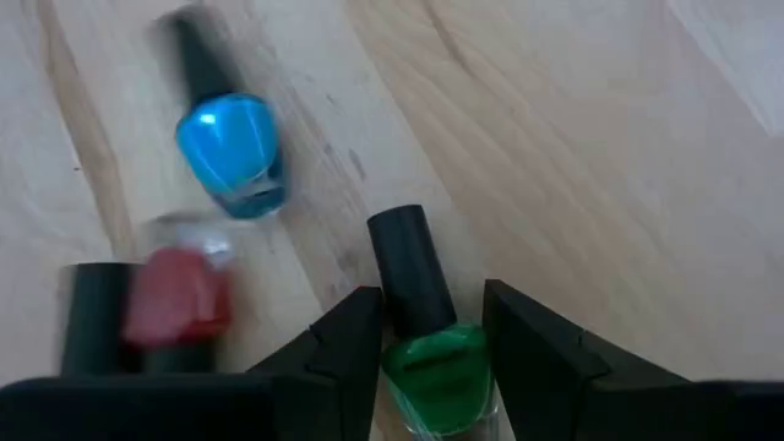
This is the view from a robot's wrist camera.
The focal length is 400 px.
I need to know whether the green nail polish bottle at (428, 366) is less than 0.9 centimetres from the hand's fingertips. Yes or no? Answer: No
